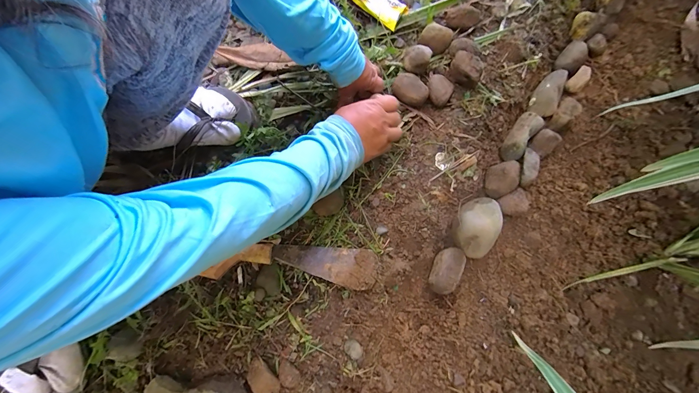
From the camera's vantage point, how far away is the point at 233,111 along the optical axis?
19.27 inches

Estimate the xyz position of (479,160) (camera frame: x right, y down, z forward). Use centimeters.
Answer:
(21.7, -6.0, 49.2)

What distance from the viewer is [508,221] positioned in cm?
49.4

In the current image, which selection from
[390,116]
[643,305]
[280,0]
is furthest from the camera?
[643,305]

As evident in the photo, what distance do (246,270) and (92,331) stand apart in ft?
0.931

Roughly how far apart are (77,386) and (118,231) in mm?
402

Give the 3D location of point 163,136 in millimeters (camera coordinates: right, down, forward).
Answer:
(-287, -92, 457)

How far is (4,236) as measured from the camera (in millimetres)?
142

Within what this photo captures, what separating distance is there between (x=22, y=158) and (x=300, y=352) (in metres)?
0.380

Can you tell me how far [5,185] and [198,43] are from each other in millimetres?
164

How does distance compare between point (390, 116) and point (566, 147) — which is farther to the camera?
point (566, 147)

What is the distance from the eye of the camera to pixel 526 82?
51.5 centimetres

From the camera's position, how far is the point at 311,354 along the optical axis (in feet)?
1.424

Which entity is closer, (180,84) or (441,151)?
(180,84)

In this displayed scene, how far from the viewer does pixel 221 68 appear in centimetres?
54.2

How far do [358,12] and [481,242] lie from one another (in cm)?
45.8

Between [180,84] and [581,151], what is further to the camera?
[581,151]

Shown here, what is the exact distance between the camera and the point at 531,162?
477 millimetres

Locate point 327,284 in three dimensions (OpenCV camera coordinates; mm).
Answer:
(-33, 134, 449)

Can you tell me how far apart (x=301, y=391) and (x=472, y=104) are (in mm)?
527

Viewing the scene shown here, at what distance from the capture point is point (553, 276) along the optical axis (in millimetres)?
465

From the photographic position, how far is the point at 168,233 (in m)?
0.206

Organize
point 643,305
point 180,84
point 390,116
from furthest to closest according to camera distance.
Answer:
point 643,305, point 390,116, point 180,84
